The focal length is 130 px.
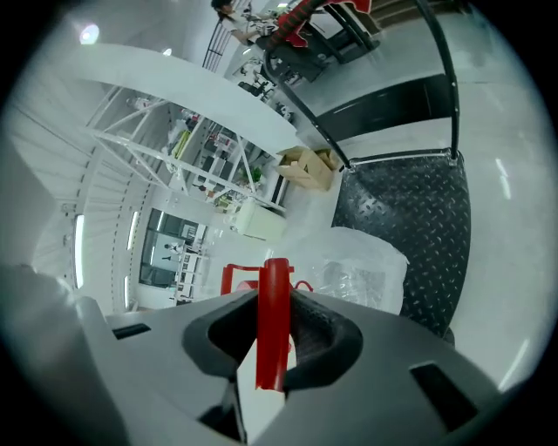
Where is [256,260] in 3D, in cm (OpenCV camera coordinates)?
(-22.2, 39.4, 151.6)

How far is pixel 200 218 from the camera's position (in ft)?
16.881

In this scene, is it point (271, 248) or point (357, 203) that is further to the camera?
point (271, 248)

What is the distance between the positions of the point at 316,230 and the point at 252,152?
1.215 metres

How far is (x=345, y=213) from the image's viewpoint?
61.7 cm

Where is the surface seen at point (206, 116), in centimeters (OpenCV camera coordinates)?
(-52.7, -84.0, 75.7)

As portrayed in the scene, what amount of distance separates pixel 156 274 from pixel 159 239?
1.797 m

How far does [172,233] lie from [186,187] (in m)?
4.774

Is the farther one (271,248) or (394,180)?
(271,248)

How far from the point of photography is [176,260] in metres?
5.077

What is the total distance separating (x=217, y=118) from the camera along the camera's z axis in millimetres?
771

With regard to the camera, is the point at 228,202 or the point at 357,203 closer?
the point at 357,203

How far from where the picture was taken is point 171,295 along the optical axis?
16.656 feet

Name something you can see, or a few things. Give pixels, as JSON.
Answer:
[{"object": "glossy red plastic handle", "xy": [272, 314]}]

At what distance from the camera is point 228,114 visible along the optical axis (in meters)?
0.749

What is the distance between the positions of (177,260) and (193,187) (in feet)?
11.090

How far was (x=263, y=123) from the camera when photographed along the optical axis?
0.862 meters

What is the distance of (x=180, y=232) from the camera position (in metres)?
5.077
